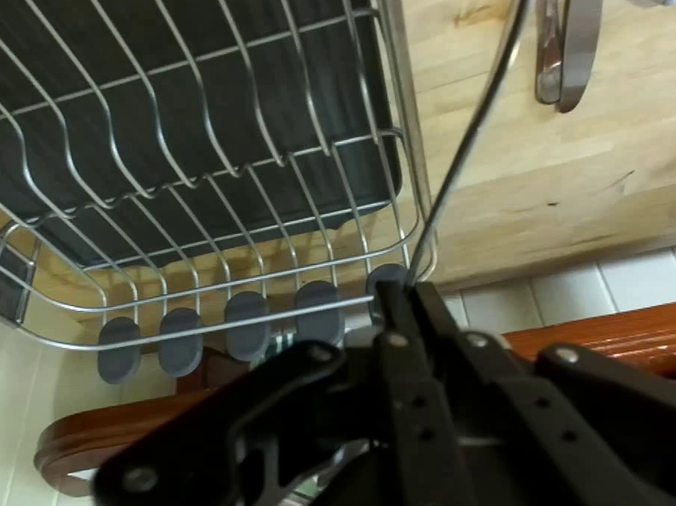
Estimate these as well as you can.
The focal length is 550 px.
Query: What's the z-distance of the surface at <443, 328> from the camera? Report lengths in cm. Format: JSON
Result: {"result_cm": 13.9}
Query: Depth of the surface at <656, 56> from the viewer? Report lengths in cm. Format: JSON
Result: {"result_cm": 40.3}
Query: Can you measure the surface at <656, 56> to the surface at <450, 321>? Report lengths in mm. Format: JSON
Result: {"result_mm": 361}
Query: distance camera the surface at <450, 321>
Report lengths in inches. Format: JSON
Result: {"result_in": 5.6}
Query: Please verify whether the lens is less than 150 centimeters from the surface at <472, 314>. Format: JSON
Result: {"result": true}
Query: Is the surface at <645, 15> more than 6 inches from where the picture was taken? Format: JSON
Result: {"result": true}
